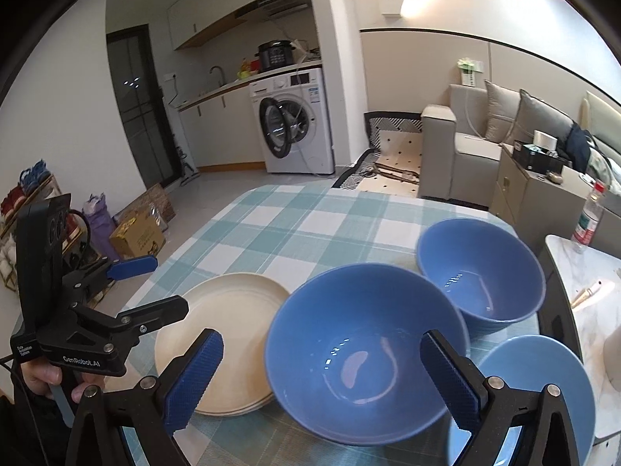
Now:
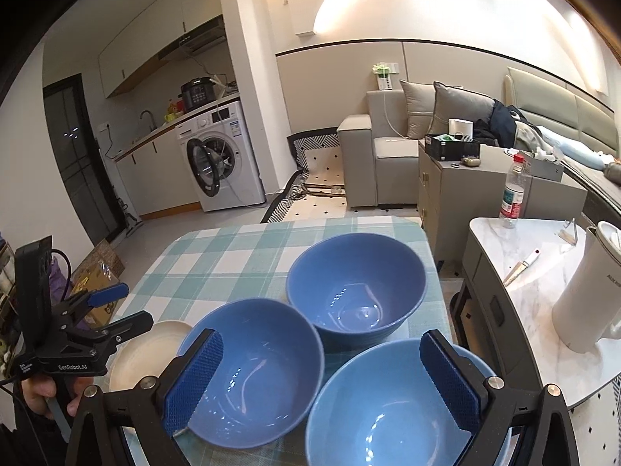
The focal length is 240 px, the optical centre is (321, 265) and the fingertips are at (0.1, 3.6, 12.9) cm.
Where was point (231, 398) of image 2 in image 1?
[329, 378]
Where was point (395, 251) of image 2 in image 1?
[513, 248]
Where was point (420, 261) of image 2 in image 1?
[537, 264]
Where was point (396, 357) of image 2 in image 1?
[516, 353]
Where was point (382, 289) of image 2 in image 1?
[494, 284]
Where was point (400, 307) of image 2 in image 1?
[514, 306]
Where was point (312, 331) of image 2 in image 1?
[454, 309]
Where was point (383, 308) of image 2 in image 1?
[494, 303]
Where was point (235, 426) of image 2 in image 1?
[337, 414]
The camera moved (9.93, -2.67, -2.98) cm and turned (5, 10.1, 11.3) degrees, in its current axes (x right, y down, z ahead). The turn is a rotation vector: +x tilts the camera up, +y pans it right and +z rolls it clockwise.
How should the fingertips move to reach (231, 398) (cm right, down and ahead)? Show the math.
Same point in image 1: (329, 378)
Lens distortion: too large to triangulate
Depth by eye ≈ 24.1 cm
Right of the camera ≈ -10.8 cm
Down from the camera ≈ 16.0 cm
Offset = (right, down, depth) − fingertips = (-10.8, 16.0, 24.1) − (0.1, 3.6, 12.9) = (-10.9, 12.4, 11.2) cm
Between the fingers? no
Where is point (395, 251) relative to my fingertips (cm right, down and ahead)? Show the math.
Same point in image 1: (513, 248)
Lens distortion: too large to triangulate
Depth by eye ≈ 31.4 cm
Right of the camera ≈ 10.0 cm
Down from the camera ≈ -1.8 cm
Offset = (right, down, depth) − fingertips = (10.0, -1.8, 31.4) − (0.1, 3.6, 12.9) = (9.9, -5.4, 18.5) cm
Between the fingers? no
